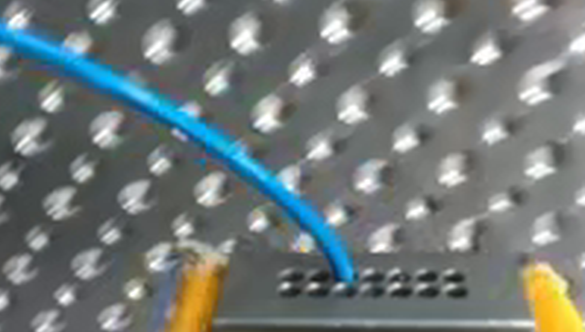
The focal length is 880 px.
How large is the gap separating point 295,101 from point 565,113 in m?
0.060

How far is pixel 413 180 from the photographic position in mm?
206

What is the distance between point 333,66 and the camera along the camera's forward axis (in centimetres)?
19.1

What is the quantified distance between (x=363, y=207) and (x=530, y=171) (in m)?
0.041

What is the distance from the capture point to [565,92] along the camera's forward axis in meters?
0.186

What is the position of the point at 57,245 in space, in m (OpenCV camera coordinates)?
(-0.061, 0.021, 0.237)

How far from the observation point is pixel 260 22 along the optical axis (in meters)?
0.188

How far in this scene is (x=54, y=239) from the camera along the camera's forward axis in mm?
236

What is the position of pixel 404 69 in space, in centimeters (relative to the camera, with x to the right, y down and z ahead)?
(2.4, -2.1, 18.9)

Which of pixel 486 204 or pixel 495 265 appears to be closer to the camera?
pixel 495 265

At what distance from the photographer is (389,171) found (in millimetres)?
206

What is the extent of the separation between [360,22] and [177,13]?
3.9cm

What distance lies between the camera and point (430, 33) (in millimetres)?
183

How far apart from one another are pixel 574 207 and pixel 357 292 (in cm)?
9.5

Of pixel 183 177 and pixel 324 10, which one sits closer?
pixel 324 10

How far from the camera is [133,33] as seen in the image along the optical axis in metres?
0.195

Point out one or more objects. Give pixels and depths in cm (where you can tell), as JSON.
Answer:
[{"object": "blue cable", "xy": [89, 71]}, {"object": "dark rectangular connector", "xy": [368, 318], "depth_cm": 12.2}]

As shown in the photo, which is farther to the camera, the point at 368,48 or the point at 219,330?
the point at 368,48
